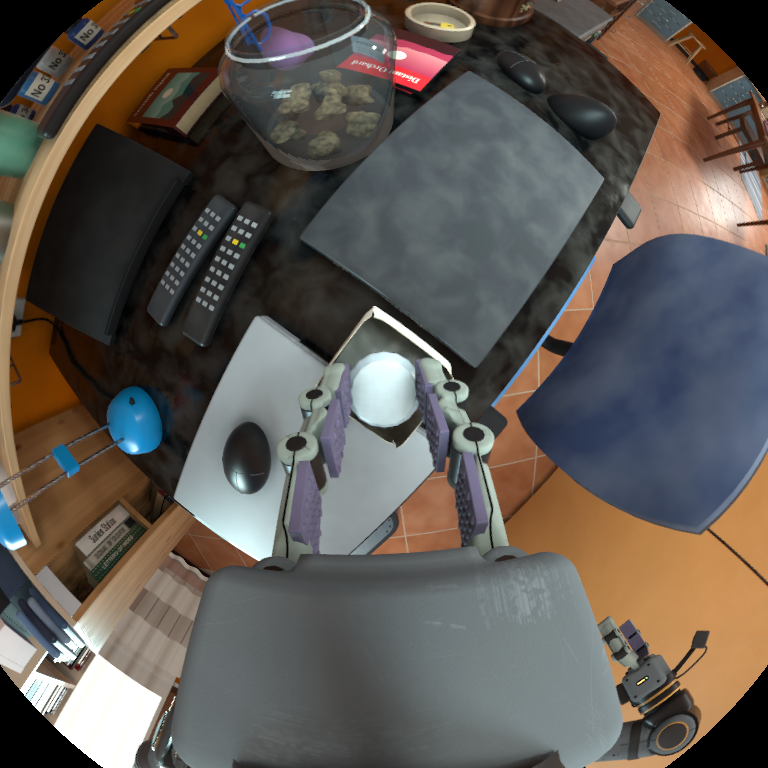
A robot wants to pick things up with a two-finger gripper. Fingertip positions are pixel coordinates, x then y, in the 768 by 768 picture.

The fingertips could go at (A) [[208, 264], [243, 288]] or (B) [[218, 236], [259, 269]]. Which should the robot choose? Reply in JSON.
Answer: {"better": "A", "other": "blocked"}

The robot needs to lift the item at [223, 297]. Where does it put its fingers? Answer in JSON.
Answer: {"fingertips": [[201, 275], [258, 263]]}

